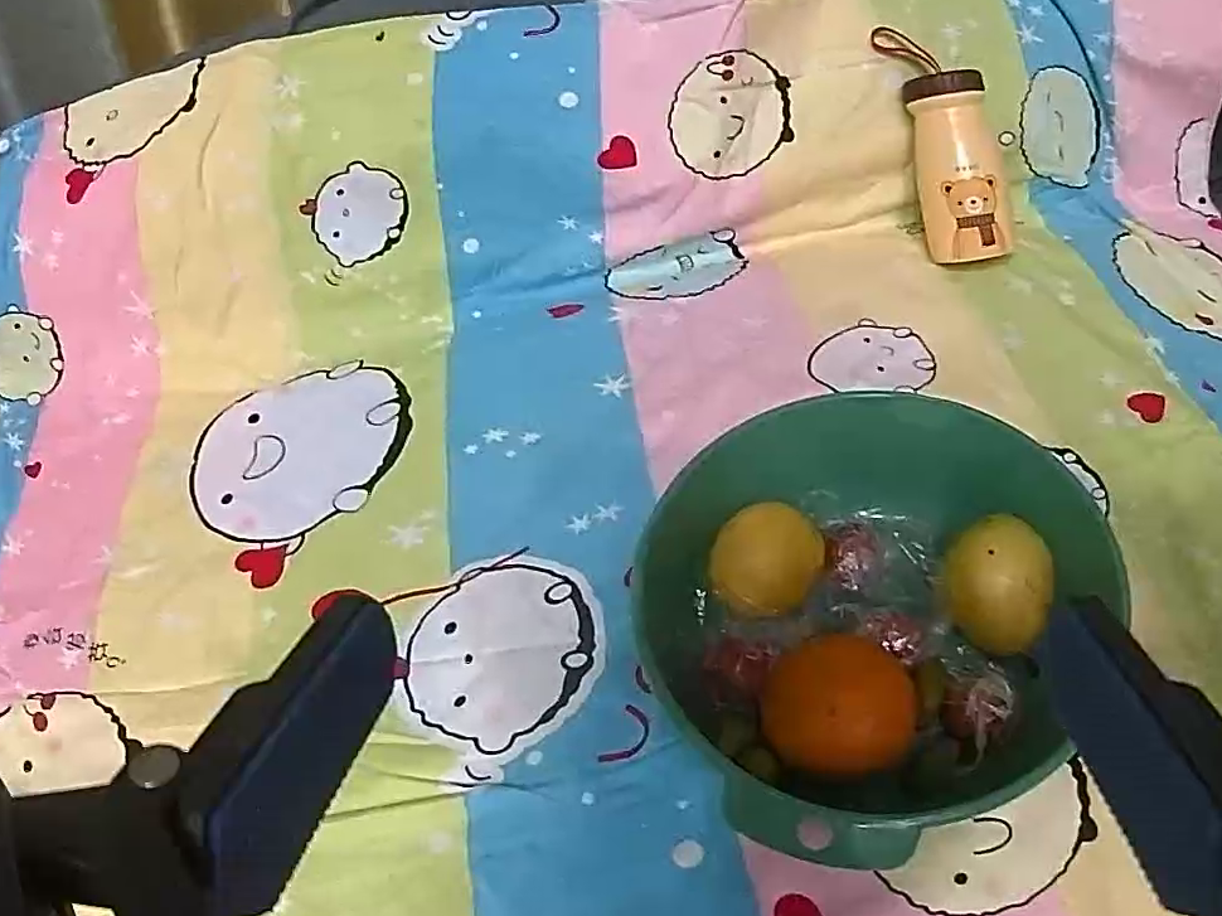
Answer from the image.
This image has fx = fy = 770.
A horizontal line sweeps down the photo from the top edge. Which of the yellow-green fruit located at (997, 581) or the yellow bear bottle located at (959, 175) does it touch first? Format: JSON Answer: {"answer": "the yellow bear bottle"}
Would turning the camera right swing it away from or toward the green bowl located at (850, 425)? Format: JSON Answer: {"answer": "toward"}
Turn this picture upside down. Is the yellow lemon located at (765, 557) then on the right or left of the yellow bear bottle located at (959, 175)? Format: JSON Answer: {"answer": "right"}
Suppose the yellow bear bottle located at (959, 175) and the yellow lemon located at (765, 557) were shifted, keeping their distances from the camera, so it looked straight through both. Which would be at the back, the yellow lemon located at (765, 557) or the yellow bear bottle located at (959, 175)? Format: JSON Answer: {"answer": "the yellow bear bottle"}
Keeping the yellow-green fruit located at (997, 581) visible while masking the yellow lemon located at (765, 557), from which side of the image should a card slide in: right or left? Format: JSON Answer: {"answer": "left"}
Before grasping, the arm should get the yellow bear bottle located at (959, 175) into the image centre. Should the camera yaw left or right? Format: JSON Answer: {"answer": "right"}
